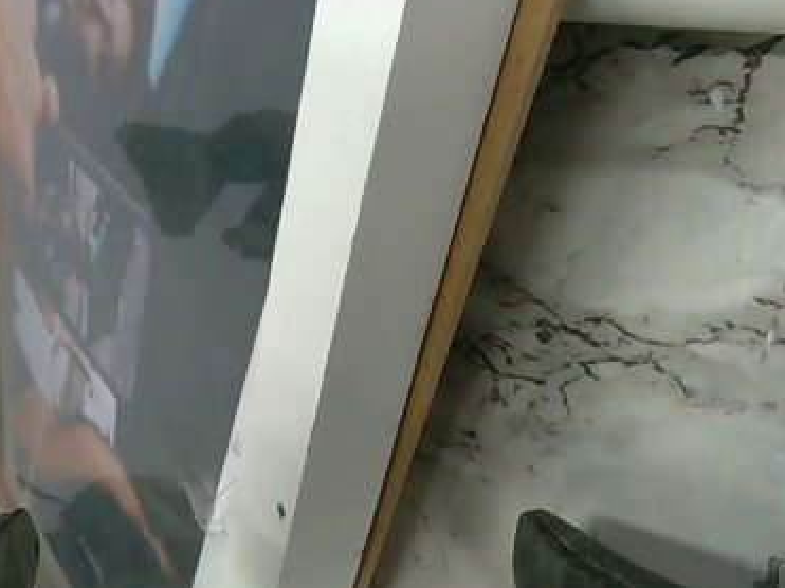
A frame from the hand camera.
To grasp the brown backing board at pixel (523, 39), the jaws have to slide right.
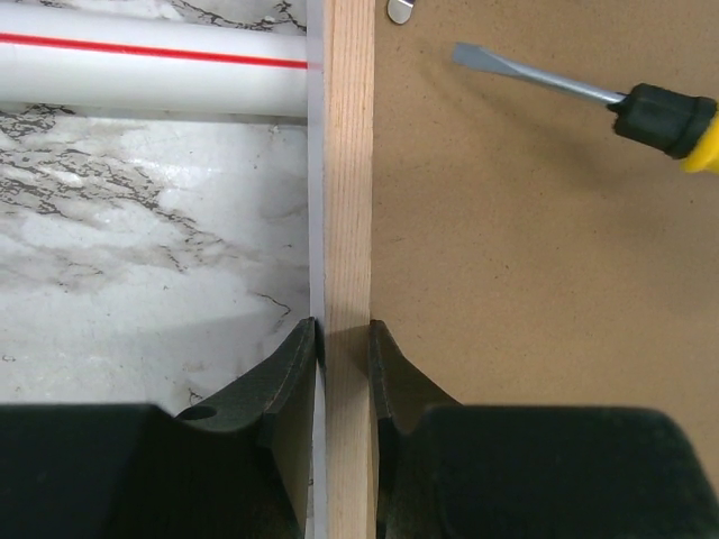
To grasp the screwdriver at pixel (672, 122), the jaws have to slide right.
